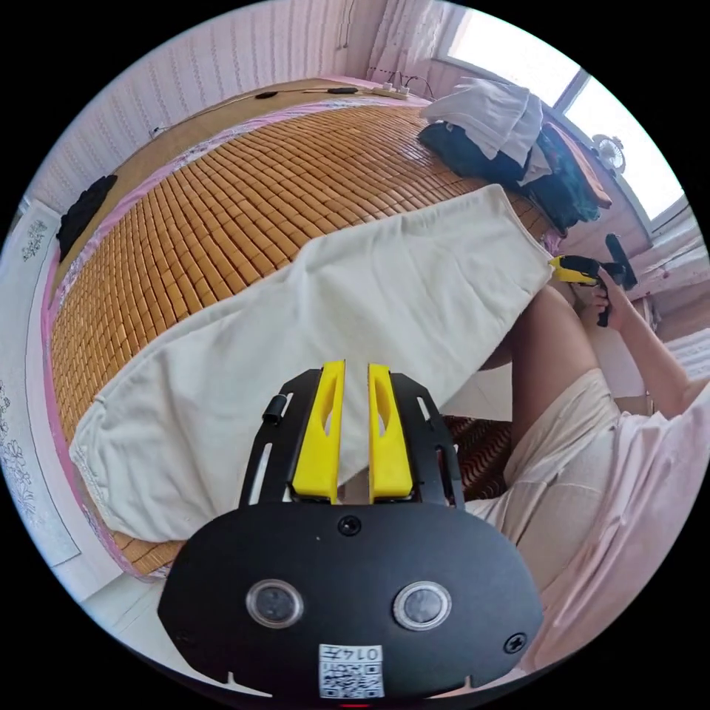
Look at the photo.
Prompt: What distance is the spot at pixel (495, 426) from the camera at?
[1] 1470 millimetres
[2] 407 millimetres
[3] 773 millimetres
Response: 2

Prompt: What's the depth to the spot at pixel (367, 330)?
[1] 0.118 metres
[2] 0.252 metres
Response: 2

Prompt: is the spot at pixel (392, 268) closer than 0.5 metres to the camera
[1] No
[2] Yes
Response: 2

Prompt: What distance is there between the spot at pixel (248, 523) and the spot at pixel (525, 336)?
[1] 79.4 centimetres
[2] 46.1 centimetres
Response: 2

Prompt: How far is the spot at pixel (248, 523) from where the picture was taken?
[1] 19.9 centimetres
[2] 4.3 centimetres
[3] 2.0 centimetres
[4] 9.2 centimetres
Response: 2

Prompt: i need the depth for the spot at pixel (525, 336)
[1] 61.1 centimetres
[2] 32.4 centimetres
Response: 2

